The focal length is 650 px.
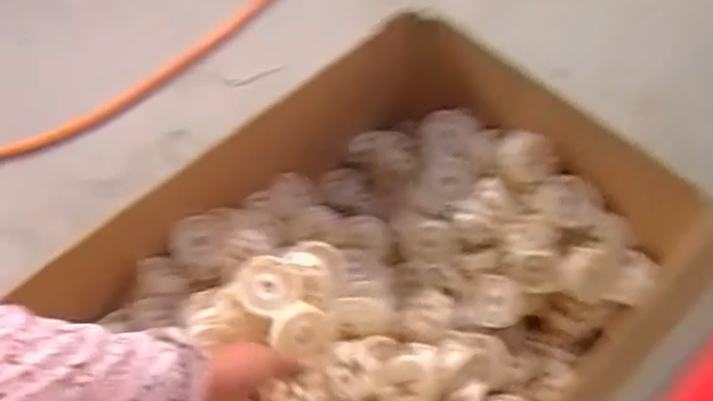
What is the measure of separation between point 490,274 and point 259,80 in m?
0.608

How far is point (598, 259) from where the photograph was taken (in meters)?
0.814

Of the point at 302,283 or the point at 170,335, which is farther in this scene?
the point at 302,283

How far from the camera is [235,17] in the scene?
56.12 inches

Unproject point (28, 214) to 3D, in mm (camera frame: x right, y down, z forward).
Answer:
(-545, 23, 1078)

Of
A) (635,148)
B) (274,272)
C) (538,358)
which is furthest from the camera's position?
(635,148)

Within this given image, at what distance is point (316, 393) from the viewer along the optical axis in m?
0.663

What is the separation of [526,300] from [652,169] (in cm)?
31.3

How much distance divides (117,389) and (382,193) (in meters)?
0.637

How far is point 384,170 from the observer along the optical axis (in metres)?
1.030

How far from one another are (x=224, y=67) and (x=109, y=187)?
0.302 m

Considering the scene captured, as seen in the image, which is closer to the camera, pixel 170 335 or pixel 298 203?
pixel 170 335

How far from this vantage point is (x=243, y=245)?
76.7cm

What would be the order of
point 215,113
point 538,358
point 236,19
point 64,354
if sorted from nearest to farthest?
point 64,354
point 538,358
point 215,113
point 236,19

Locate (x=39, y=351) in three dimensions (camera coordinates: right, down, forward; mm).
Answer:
(-206, 98, 421)

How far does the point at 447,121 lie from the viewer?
0.930m

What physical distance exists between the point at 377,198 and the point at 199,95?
387mm

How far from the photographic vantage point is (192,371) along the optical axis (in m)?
0.518

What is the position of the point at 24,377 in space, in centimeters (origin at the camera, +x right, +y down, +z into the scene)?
(-20.9, 11.1, 40.8)

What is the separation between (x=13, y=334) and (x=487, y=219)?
0.612m

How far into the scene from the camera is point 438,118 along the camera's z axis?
3.074 ft

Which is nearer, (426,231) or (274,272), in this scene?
(274,272)

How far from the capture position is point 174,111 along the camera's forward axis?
115.1cm
